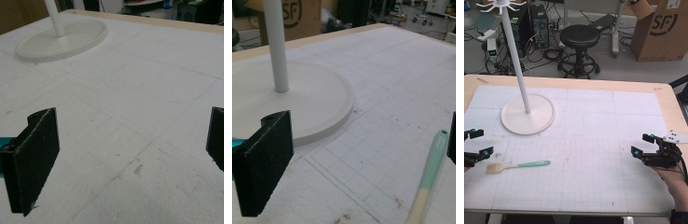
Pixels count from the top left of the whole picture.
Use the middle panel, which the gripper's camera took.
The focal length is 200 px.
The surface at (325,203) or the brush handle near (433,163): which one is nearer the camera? The surface at (325,203).
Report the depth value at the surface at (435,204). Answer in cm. I'd say 18.2cm.
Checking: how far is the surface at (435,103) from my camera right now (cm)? Looks like 32.6cm.
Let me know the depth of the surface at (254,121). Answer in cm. Its depth is about 23.1cm.
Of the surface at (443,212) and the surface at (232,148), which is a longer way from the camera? The surface at (443,212), by depth.
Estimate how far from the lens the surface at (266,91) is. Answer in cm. It's roughly 28.3cm from the lens.
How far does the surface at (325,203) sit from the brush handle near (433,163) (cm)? Around 12.6cm, point to point.
